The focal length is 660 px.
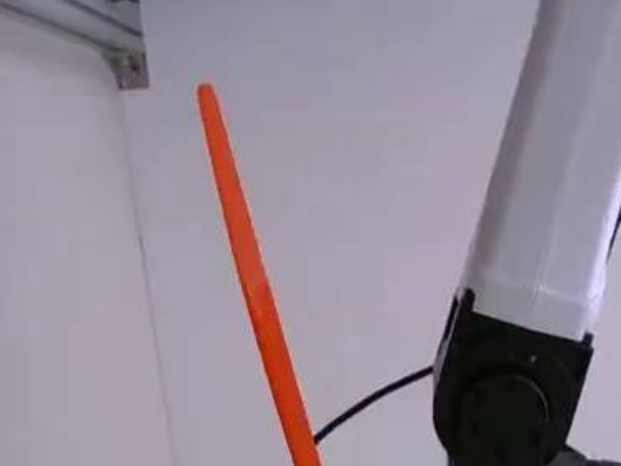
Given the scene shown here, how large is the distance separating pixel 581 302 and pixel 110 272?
60.7cm

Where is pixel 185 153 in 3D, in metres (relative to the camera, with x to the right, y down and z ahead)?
(-0.149, -0.095, 0.825)

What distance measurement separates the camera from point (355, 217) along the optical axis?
31.47 inches

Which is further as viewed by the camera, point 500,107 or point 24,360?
point 500,107

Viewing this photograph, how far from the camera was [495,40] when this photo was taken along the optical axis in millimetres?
753

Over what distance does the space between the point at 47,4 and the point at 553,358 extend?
1.852 feet

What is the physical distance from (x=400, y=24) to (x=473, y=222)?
24.9cm

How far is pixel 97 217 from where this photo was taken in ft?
2.45

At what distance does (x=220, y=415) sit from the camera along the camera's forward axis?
0.86m

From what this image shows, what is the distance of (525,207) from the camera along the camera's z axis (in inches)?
10.15

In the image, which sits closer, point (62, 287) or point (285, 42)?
point (62, 287)

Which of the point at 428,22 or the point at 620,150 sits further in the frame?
the point at 428,22

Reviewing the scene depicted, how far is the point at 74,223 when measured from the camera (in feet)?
2.29

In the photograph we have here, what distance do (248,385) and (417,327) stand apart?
0.23 metres

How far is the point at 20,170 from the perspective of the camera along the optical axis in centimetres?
62.2

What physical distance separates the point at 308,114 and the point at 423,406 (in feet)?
1.28

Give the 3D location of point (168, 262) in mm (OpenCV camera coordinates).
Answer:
(-174, 37, 842)

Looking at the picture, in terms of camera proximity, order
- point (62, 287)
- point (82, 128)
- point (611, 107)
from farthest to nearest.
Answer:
point (82, 128)
point (62, 287)
point (611, 107)

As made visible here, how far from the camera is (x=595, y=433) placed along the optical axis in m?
0.77

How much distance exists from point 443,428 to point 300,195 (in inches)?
22.02

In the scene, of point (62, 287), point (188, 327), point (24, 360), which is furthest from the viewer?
point (188, 327)

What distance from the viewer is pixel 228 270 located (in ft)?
2.73

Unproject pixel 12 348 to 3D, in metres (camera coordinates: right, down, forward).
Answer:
(-0.251, 0.099, 0.581)
